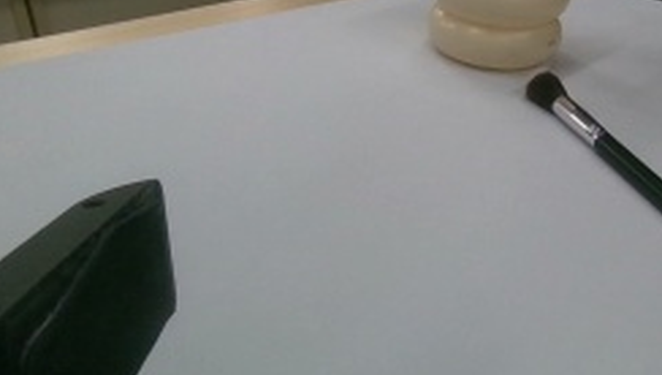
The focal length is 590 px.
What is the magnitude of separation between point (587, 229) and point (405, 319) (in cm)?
10.9

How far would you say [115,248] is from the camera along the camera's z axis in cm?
7.7

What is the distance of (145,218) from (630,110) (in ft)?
1.230

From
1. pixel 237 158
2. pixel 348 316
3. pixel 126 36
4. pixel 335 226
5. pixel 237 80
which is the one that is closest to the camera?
pixel 348 316

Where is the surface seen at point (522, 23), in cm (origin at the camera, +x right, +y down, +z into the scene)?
(13.3, -11.4, 39.4)

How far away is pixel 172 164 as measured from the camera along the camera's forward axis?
1.033ft

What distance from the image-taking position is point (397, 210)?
28.5cm

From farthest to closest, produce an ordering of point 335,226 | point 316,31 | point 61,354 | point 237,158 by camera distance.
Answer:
point 316,31, point 237,158, point 335,226, point 61,354

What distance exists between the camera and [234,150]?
32.7cm

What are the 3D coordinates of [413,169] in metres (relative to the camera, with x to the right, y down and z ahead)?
(0.045, -0.010, 0.315)

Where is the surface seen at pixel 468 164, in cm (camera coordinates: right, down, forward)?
(7.6, -1.3, 31.9)

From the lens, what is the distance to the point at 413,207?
287 mm

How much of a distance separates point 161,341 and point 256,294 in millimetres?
39

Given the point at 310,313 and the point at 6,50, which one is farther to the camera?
the point at 6,50

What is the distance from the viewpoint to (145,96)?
0.376 metres

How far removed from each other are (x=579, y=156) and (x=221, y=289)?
21.3 cm

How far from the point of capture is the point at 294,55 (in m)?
0.435

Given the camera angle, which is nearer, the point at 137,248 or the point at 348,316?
the point at 137,248

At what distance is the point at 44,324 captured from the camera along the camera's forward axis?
6.4 cm

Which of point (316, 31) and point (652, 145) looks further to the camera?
point (316, 31)

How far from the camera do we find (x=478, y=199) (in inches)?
11.53

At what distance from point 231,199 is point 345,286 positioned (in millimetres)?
79

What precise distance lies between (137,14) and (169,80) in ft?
4.332
